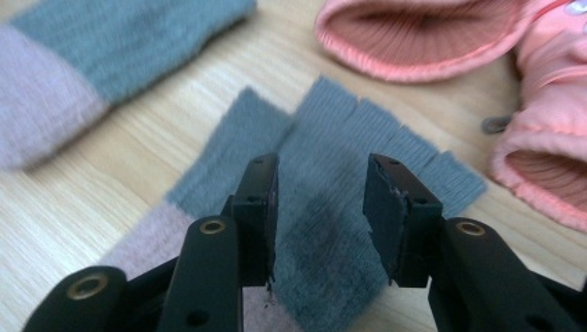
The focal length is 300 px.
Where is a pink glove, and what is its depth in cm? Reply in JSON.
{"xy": [409, 40], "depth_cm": 15.4}
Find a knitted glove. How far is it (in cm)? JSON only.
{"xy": [89, 50], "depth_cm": 15.5}
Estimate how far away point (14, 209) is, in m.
0.135
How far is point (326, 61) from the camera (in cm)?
17.7
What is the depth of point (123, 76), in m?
0.151
